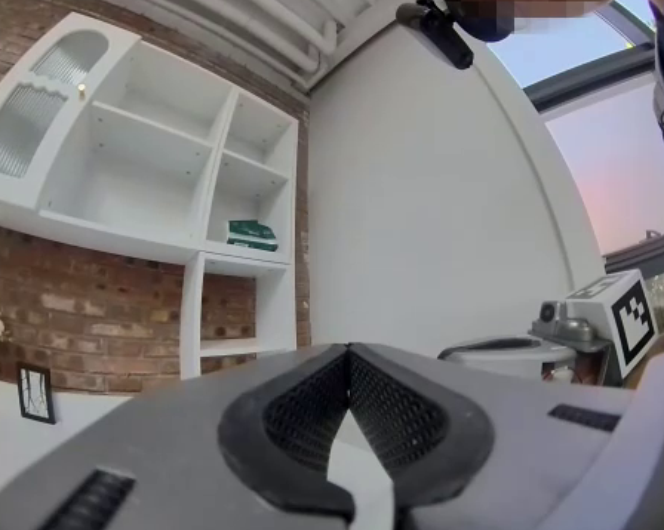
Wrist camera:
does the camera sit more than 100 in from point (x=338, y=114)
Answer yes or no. No.
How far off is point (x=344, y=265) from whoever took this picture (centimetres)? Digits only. 103.6
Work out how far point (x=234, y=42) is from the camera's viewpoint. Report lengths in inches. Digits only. 35.3
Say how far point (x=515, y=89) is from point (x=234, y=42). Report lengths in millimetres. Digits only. 1511
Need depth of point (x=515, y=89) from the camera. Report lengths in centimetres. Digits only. 50.5
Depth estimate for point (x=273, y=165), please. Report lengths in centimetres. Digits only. 93.7
